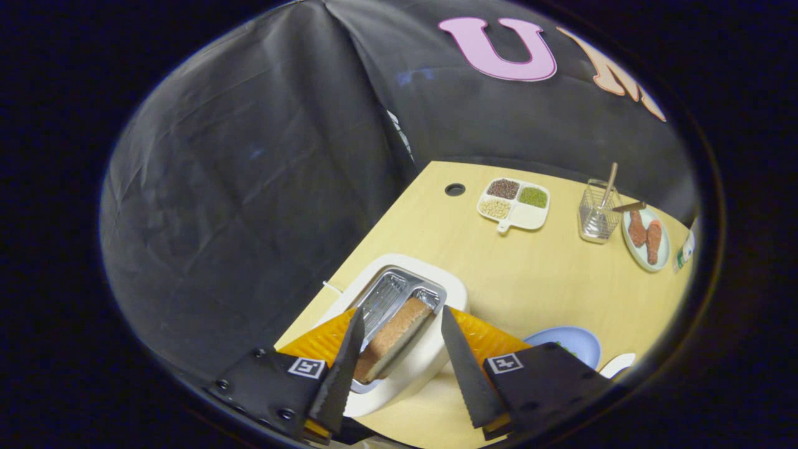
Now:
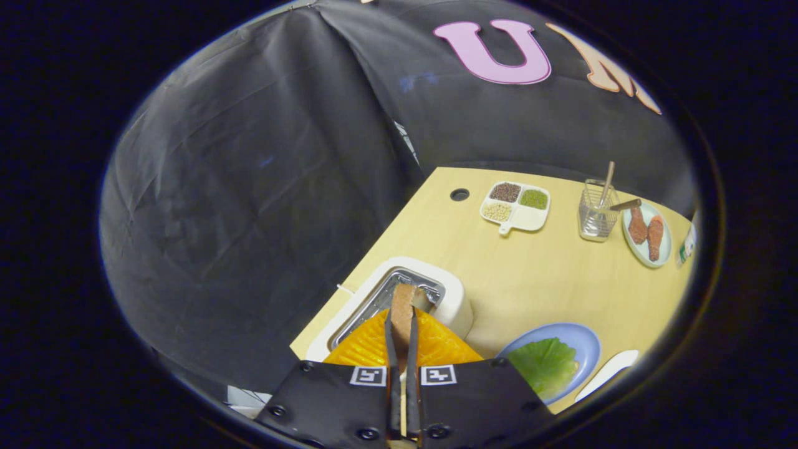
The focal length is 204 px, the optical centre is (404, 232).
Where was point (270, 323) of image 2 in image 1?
[255, 321]
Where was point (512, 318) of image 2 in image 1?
[511, 321]
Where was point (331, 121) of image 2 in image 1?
[325, 110]
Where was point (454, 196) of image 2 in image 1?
[449, 191]
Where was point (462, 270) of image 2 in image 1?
[459, 269]
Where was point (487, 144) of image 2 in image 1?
[485, 140]
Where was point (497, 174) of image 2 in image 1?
[494, 171]
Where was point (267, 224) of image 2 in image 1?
[252, 217]
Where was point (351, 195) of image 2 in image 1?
[341, 188]
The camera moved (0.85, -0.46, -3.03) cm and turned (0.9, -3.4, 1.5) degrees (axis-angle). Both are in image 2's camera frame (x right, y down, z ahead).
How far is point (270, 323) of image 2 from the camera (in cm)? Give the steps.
In image 1: (255, 321)
Lens distortion: too large to triangulate
Depth by eye ≈ 58.1 cm
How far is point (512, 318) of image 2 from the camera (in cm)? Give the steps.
In image 1: (511, 321)
Lens distortion: too large to triangulate
Depth by eye ≈ 28.2 cm
